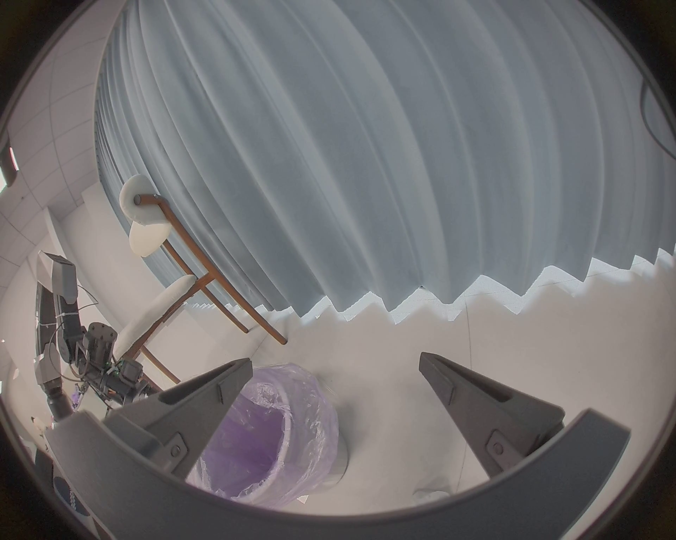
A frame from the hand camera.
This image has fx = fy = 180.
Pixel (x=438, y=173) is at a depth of 29.6 centimetres.
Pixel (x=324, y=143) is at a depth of 33.2 centimetres.
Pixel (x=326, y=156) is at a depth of 34.2 centimetres.
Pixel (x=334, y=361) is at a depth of 52.2 centimetres.
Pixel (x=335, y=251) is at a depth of 57.5 centimetres.
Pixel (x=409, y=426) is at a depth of 28.7 centimetres.
